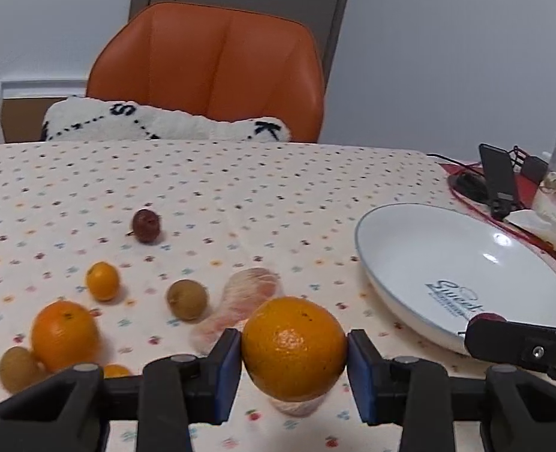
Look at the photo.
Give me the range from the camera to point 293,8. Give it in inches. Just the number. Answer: 65.7
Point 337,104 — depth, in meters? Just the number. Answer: 1.824
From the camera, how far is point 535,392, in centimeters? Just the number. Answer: 8.0
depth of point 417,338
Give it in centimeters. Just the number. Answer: 30.7
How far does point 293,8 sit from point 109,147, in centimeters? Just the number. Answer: 143.3
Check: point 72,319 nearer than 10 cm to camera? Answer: no
